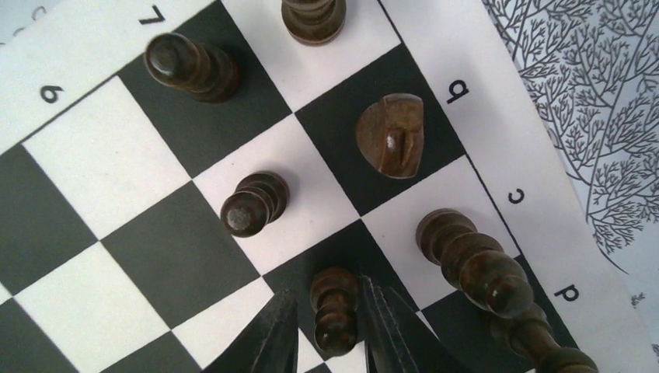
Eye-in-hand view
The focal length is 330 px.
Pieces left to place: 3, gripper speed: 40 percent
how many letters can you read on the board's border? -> Three: b, c and d.
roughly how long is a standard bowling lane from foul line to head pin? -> About 18 m (60 ft).
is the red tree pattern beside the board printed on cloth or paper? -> The tree pattern isn't red, it's dark grey on a pale surface.
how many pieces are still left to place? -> There are 3 pieces left to place.
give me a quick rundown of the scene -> The camera looks down on a corner of a black and white chessboard with dark brown wooden pieces on it. Dark gripper fingers reach in from the bottom, around one of the pieces. A surface with a branching pattern shows past the board's edge.
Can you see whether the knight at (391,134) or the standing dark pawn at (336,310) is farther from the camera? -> The standing dark pawn.
